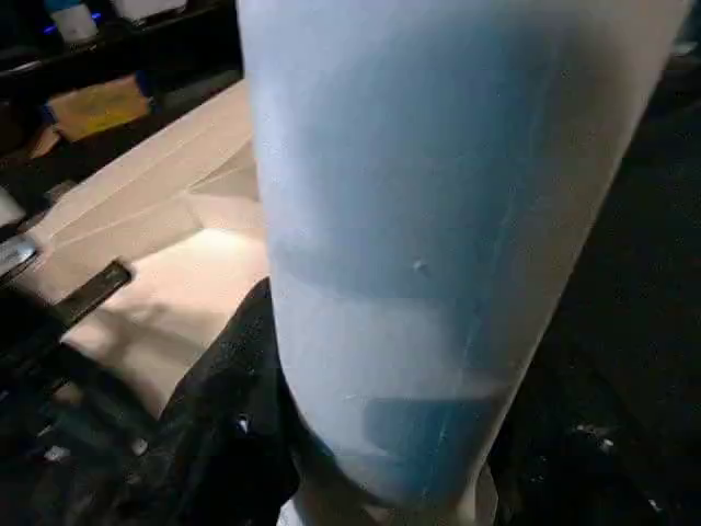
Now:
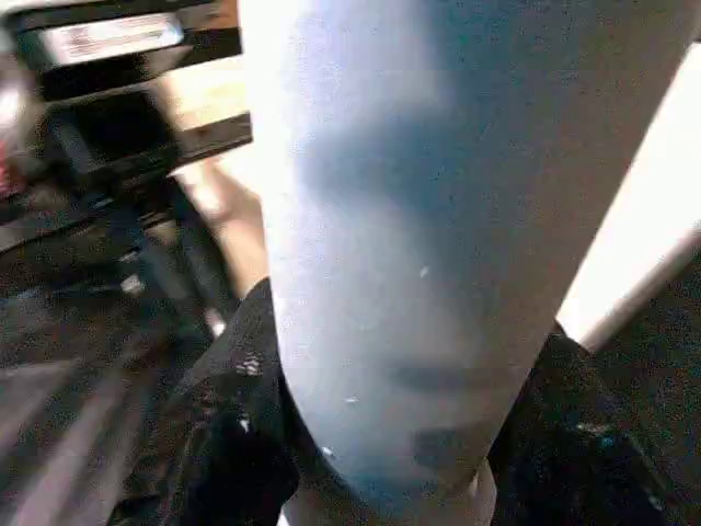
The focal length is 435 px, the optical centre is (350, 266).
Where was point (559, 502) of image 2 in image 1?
on the gripper
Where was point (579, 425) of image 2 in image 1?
on the gripper
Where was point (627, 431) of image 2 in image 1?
on the gripper
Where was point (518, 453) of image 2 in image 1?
on the gripper
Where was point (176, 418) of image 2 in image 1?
on the gripper
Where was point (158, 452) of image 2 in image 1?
on the gripper
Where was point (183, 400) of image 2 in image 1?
on the gripper
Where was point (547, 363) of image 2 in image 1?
on the gripper
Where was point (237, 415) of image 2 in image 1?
on the gripper
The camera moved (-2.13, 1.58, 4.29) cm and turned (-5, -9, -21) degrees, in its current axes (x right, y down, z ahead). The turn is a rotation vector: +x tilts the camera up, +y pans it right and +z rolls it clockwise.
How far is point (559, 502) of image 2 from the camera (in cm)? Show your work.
In image 1: it moves with the camera, so can't triangulate
Estimated depth ≈ 6.2 cm
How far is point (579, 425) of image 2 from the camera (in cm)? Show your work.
In image 1: it moves with the camera, so can't triangulate
Estimated depth ≈ 6.1 cm
